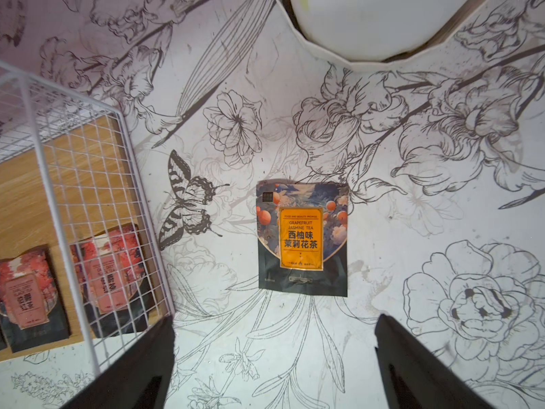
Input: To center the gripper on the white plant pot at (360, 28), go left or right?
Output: Right
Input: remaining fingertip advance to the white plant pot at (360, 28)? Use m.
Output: 0.107 m
